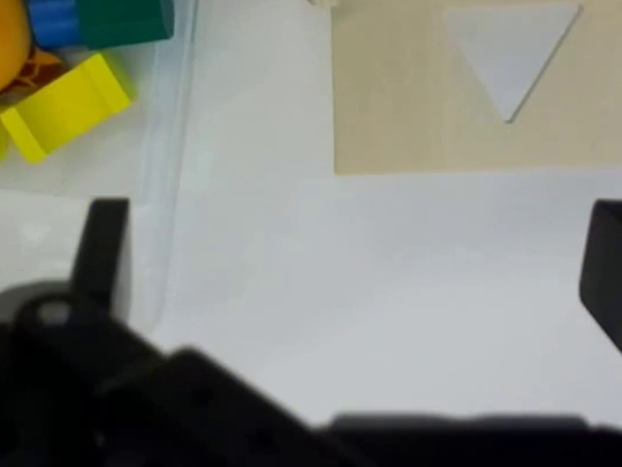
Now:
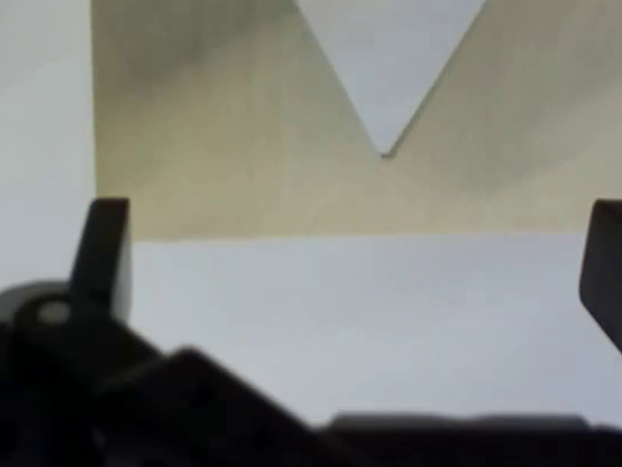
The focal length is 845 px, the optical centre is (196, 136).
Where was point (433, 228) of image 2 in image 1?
[540, 166]
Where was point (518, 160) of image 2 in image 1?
[592, 123]
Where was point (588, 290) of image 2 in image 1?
on the gripper
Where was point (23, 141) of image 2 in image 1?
[253, 127]
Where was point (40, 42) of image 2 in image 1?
[265, 59]
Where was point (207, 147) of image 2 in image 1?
[400, 120]
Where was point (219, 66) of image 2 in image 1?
[407, 73]
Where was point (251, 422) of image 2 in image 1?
on the gripper
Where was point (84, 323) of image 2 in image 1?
on the gripper
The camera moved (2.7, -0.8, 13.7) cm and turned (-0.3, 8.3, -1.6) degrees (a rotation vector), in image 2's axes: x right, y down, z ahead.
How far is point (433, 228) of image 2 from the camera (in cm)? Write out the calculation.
Same point in image 1: (540, 166)
Lens distortion: small
Corrected for the turn = (540, 166) rotated by (0.3, -8.3, 1.6) degrees = (403, 168)
Shift in y = 168 - 228 = -60 px
Pixels from centre = 168 - 136 = 32 px
Depth = (focal length * move down - pixels from centre * move ahead) / shift = (845 * (-0.8) - 32 * 13.7) / (-60) = (-676 - 438.4) / (-60) = -1114.4 / (-60) = 18.6 cm
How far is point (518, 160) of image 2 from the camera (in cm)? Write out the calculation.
Same point in image 1: (592, 123)
Lens distortion: small
Corrected for the turn = (592, 123) rotated by (0.3, -8.3, 1.6) degrees = (452, 128)
Shift in x = 452 - 518 = -66 px
Pixels from centre = 452 - 196 = 256 px
Depth = (focal length * move right - pixels from centre * move ahead) / shift = (845 * 2.7 - 256 * 13.7) / (-66) = (2281.5 - 3507.2) / (-66) = -1225.7 / (-66) = 18.6 cm
